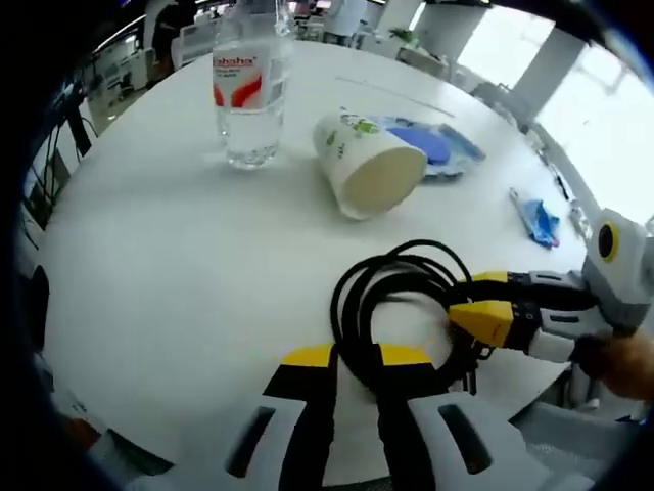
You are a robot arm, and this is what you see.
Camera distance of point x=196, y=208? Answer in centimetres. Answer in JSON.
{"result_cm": 13.8}

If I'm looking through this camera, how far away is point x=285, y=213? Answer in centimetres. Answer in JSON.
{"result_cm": 15.7}

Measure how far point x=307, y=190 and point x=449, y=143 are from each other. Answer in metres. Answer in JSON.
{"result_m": 0.250}

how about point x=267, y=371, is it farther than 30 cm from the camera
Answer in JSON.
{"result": false}

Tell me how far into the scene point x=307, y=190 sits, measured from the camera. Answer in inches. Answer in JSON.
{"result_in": 6.8}

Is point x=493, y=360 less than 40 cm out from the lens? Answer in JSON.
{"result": true}

